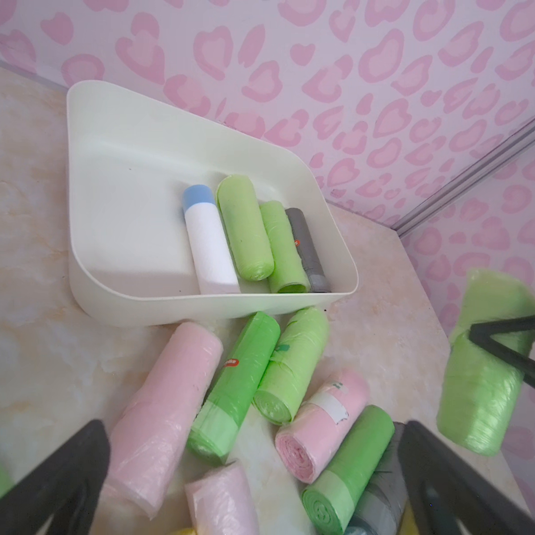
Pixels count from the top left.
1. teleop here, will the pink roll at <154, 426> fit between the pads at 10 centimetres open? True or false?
True.
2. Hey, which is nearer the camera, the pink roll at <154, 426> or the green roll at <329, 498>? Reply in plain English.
Between the green roll at <329, 498> and the pink roll at <154, 426>, the nearer to the camera turns out to be the pink roll.
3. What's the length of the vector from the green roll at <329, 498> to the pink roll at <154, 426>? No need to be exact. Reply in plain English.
The green roll at <329, 498> and the pink roll at <154, 426> sit about 18 centimetres from each other.
